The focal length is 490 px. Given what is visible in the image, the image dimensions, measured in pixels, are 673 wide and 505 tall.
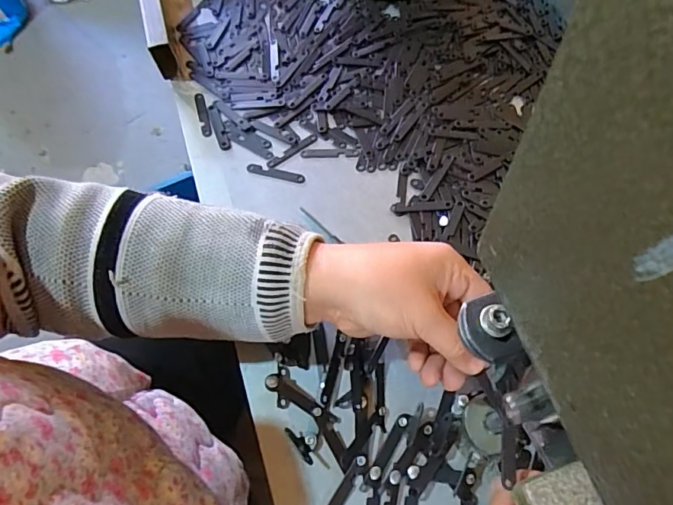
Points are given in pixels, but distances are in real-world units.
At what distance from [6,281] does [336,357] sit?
0.203 meters

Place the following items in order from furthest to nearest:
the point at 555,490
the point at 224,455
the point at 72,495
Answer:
1. the point at 224,455
2. the point at 72,495
3. the point at 555,490

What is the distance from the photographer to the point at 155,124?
1.631 meters

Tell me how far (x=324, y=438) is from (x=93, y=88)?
65.01 inches

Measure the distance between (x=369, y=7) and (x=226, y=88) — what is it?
17.6 cm

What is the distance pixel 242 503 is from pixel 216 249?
258 millimetres

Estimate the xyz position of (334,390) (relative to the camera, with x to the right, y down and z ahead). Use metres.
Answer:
(0.000, 0.098, 0.347)

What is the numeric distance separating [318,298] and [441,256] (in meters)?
0.079

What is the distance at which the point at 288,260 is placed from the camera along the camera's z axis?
28.5 centimetres

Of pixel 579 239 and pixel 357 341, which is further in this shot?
pixel 357 341

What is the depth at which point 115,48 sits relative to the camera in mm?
1623

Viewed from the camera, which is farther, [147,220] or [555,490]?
[147,220]

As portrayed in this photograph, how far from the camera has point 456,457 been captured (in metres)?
0.322

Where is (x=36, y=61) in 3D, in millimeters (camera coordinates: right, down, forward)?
(-942, -609, 1668)

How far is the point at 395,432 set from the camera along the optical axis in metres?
0.331

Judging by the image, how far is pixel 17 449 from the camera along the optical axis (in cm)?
22.5

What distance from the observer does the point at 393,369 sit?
0.354 metres

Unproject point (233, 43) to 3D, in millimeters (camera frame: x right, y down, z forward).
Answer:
(-101, -209, 502)

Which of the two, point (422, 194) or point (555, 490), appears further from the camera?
point (422, 194)

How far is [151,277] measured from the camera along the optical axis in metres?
0.295

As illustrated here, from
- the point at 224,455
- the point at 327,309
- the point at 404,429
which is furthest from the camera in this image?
the point at 224,455

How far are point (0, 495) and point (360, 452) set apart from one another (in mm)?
192

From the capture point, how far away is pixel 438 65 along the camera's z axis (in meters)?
0.471
